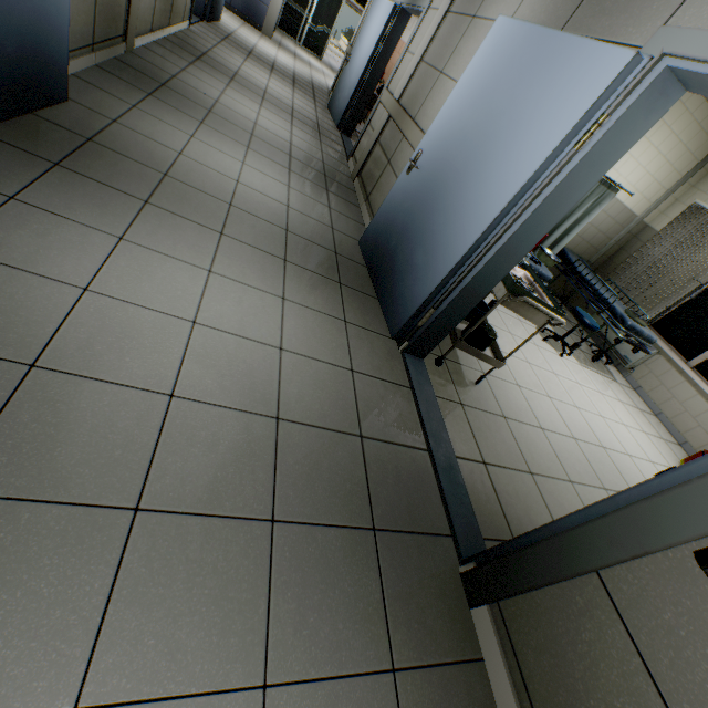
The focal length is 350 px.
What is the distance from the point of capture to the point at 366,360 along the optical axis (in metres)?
2.52

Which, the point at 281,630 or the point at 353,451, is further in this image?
the point at 353,451

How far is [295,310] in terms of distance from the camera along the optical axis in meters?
2.48

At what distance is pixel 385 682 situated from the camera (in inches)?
50.9

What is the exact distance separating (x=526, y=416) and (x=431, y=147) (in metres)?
2.47

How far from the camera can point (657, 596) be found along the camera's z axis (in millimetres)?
1132

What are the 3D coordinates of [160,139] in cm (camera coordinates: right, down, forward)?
(-168, -186, 307)

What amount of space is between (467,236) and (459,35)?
8.96ft

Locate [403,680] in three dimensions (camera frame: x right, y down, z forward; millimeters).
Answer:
(184, 1223, 1324)

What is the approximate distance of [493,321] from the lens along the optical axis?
14.6 ft

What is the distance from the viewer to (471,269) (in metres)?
2.36

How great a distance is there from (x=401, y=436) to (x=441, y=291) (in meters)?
1.07

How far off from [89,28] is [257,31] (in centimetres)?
948

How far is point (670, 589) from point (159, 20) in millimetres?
7346

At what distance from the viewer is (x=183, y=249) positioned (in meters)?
2.28

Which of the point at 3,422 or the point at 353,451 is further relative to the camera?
the point at 353,451

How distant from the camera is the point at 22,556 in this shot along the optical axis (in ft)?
3.37

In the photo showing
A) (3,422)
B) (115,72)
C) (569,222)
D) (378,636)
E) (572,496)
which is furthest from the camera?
(569,222)

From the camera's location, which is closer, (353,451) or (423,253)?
(353,451)

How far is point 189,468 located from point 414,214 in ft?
8.24

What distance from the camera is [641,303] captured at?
234 inches

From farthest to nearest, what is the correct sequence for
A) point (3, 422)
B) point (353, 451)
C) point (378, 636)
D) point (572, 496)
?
point (572, 496), point (353, 451), point (378, 636), point (3, 422)

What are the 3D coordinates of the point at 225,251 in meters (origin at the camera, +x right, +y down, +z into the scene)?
(-0.91, -0.72, 2.50)
